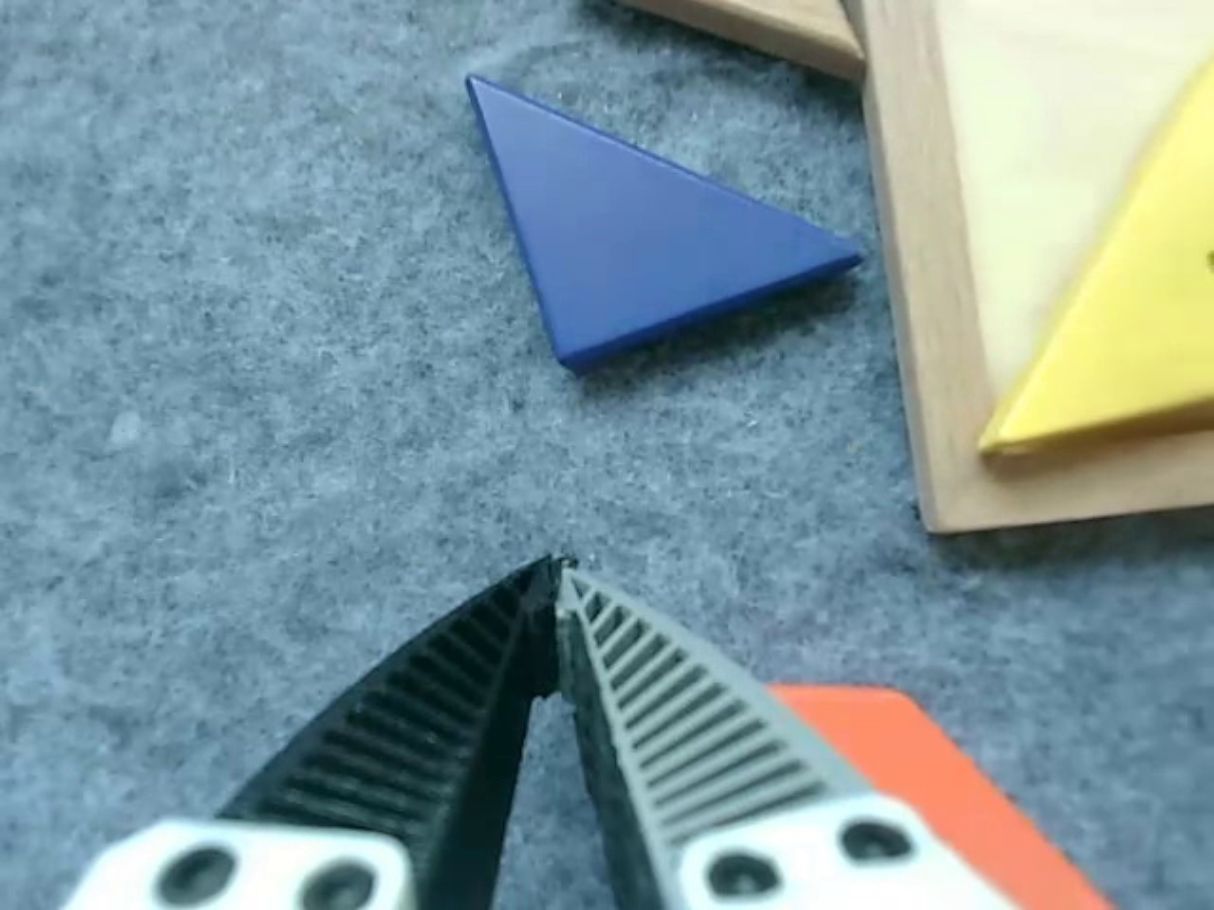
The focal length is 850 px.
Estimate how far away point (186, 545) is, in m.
0.140
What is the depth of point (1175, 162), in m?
0.115
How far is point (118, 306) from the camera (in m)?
0.144
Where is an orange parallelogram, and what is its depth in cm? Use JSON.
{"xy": [949, 799], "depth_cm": 11.4}
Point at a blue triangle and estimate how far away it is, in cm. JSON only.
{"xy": [636, 236], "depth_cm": 12.5}
